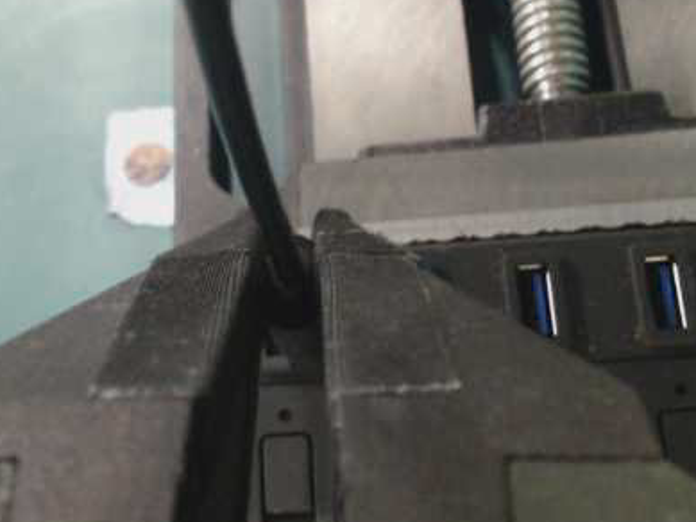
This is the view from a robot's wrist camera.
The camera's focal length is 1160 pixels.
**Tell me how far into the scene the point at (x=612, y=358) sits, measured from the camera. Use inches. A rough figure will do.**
About 7 inches from the camera.

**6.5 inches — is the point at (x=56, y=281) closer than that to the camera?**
no

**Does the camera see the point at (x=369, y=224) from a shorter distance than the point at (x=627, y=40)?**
yes

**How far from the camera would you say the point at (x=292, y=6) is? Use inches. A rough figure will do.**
It's about 11 inches away.

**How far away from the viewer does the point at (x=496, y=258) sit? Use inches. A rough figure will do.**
8 inches or so.

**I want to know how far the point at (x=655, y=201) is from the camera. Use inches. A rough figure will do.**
The depth is 8 inches.

